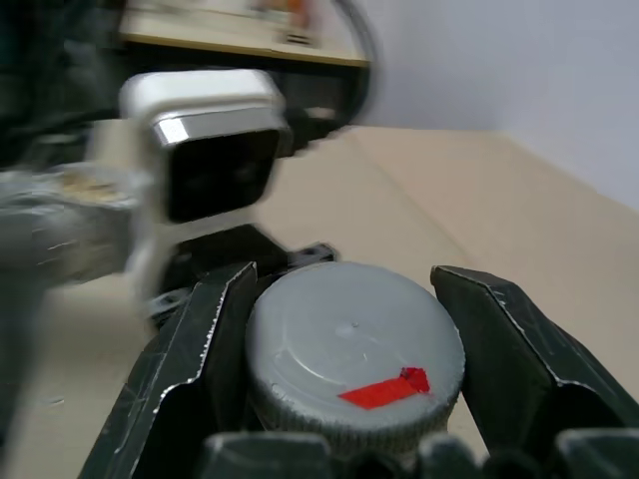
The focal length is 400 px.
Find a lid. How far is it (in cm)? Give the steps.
Position in the image: (353, 349)
Edges: (249, 322), (457, 395)
Span in pixels = sqrt((457 - 249)^2 + (395 - 322)^2) = 220 px
Physical span ≈ 4.3 cm
Distance = focal length * physical span / span in pixels = 400 * 4.3 / 220 = 7.8 cm
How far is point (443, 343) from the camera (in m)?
0.08
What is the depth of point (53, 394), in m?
0.22
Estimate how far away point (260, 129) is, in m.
0.12
